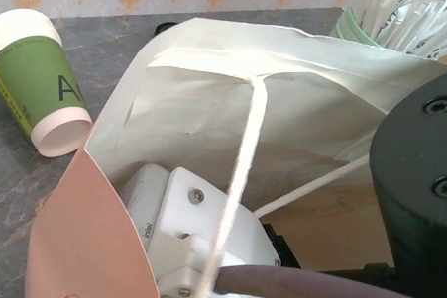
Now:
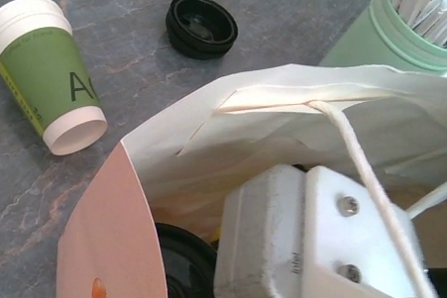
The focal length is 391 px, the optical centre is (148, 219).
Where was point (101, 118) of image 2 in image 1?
[87, 118]
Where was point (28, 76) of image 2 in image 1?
[18, 78]
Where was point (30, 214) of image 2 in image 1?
[14, 211]
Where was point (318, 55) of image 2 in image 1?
hidden
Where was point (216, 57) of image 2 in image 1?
hidden
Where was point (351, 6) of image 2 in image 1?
hidden
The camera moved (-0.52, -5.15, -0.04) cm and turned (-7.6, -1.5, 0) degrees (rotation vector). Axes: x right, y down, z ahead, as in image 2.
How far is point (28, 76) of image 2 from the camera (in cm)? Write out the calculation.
Match in image 1: (18, 78)
Lens distortion: small
With the camera's turn undone = (18, 78) rotated by (7.6, 1.5, 0) degrees = (22, 18)
Disparity in y = 18 - 76 = -58 px
Pixels from centre = 18 - 219 = -201 px
Depth = (focal length × move down - pixels from centre × move ahead) / disparity = (391 × (-5.15) - (-201) × (-0.04)) / (-58) = (-2013.65 - 8.04) / (-58) = -2021.69 / (-58) = 34.9 cm
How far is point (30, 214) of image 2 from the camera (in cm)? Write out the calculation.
Match in image 1: (14, 211)
Lens distortion: small
With the camera's turn undone = (14, 211) rotated by (7.6, 1.5, 0) degrees = (24, 159)
Disparity in y = 159 - 214 = -55 px
Pixels from centre = 159 - 219 = -60 px
Depth = (focal length × move down - pixels from centre × move ahead) / disparity = (391 × (-5.15) - (-60) × (-0.04)) / (-55) = (-2013.65 - 2.4) / (-55) = -2016.05 / (-55) = 36.7 cm
